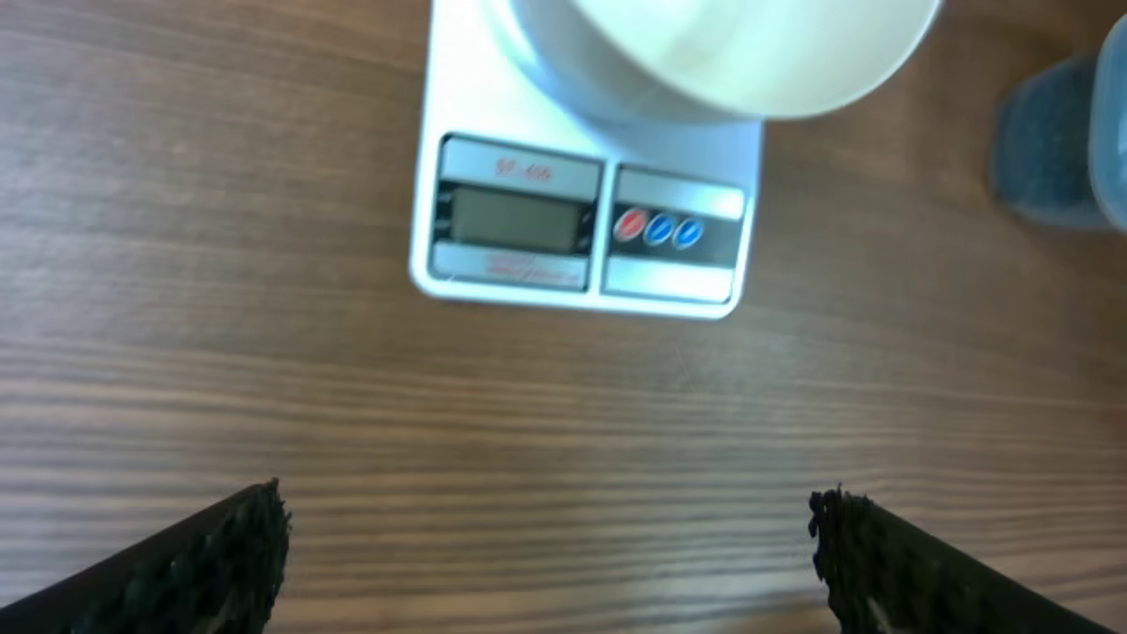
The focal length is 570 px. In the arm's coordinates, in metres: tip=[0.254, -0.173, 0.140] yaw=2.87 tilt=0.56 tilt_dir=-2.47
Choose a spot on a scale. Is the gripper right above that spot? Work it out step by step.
Scale: pixel (590, 229)
Spot straight below the gripper: (435, 393)
Error right in the image ~ 0.060 m
Error up in the image ~ 0.070 m
Image right, in the arm's axes = (cos(yaw), sin(yaw)) = (cos(2.87), sin(2.87)) = (-0.963, 0.268)
Image up, in the arm's axes = (-sin(yaw), cos(yaw)) = (-0.268, -0.963)
Move = error right * image right + error up * image up = 0.060 * (-0.963, 0.268) + 0.070 * (-0.268, -0.963) = (-0.077, -0.051) m
New position = tip + move = (0.254, -0.173) + (-0.077, -0.051) = (0.177, -0.224) m
Length of the move = sqrt((-0.077)**2 + (-0.051)**2) = 0.092 m
Lined up (within 0.02 m)? 0.092 >= 0.02, so no
